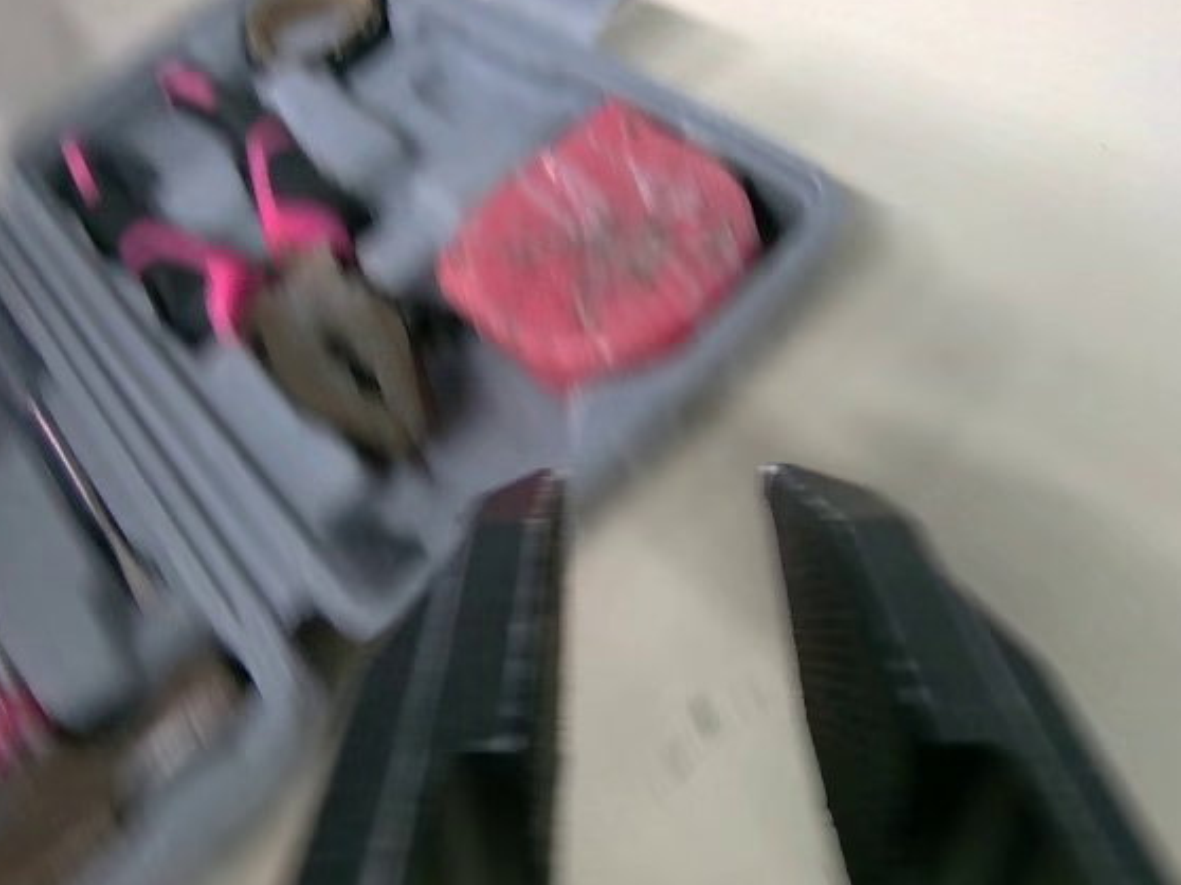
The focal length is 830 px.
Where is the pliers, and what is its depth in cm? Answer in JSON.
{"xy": [333, 339], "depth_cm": 16.6}
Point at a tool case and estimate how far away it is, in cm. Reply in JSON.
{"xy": [271, 530], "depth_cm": 14.7}
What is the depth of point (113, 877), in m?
0.128
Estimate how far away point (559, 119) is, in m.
0.183
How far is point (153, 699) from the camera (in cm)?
13.8
